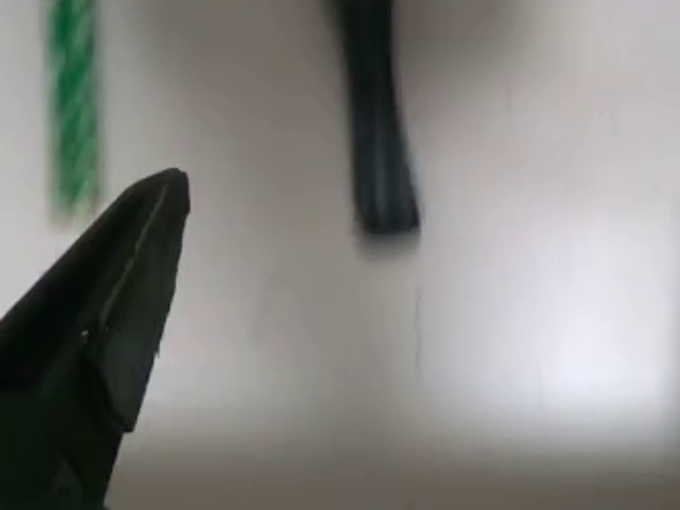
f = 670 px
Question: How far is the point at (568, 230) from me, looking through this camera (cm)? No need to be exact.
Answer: About 23 centimeters.

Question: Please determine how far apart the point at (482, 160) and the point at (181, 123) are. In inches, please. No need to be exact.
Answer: About 4 inches.

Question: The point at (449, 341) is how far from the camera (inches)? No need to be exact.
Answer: About 9 inches.

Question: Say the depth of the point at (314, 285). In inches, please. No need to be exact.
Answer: About 9 inches.

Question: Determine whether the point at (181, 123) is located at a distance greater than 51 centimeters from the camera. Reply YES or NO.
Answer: NO.

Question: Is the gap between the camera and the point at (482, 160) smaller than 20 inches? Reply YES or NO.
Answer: YES.

